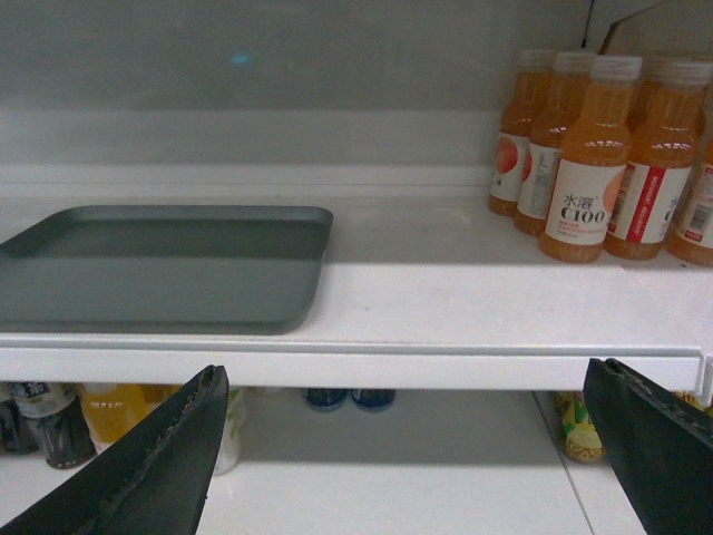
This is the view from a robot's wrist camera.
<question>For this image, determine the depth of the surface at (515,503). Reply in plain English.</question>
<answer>The surface at (515,503) has a depth from the camera of 21.6 inches.</answer>
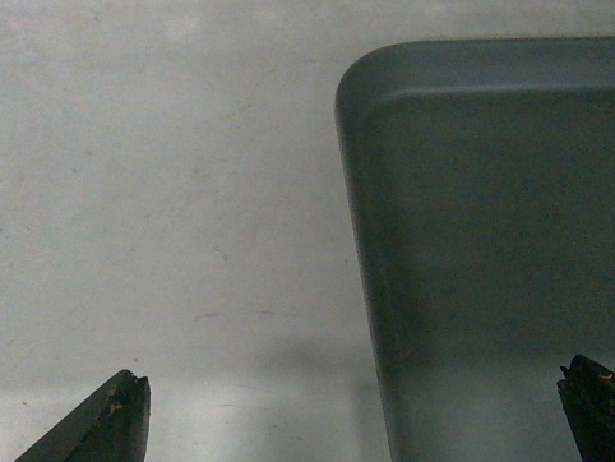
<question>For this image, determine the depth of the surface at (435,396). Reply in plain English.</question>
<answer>The surface at (435,396) has a depth from the camera of 5.2 inches.</answer>
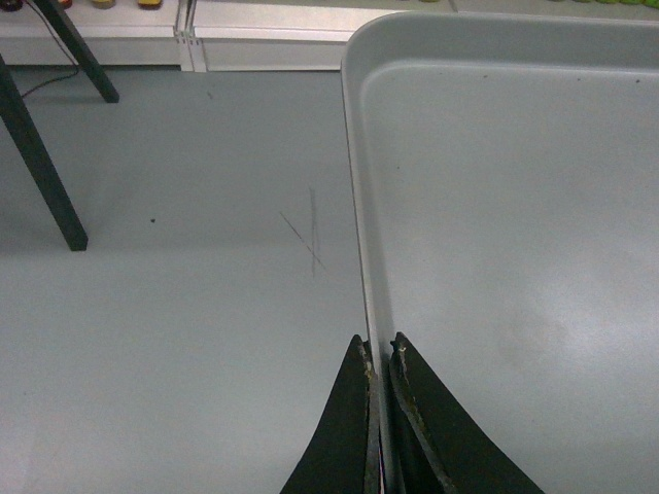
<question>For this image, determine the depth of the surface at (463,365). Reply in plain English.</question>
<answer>The surface at (463,365) has a depth from the camera of 4.0 inches.</answer>
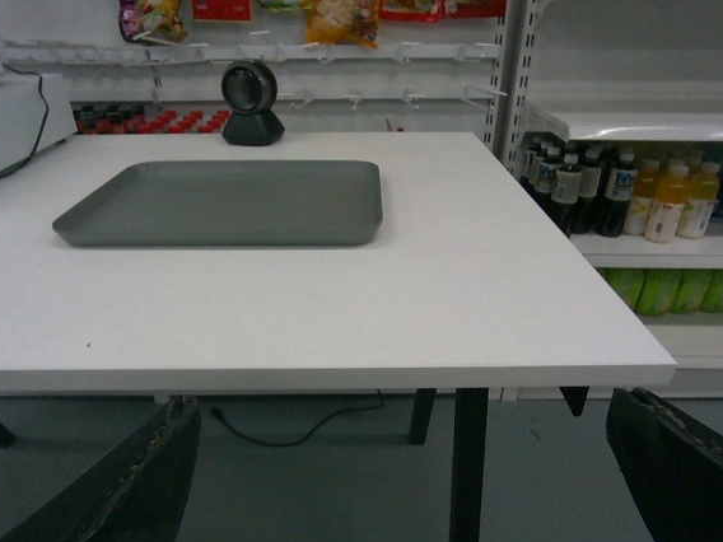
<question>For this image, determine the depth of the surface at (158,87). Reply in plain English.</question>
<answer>The surface at (158,87) has a depth from the camera of 52.6 inches.</answer>
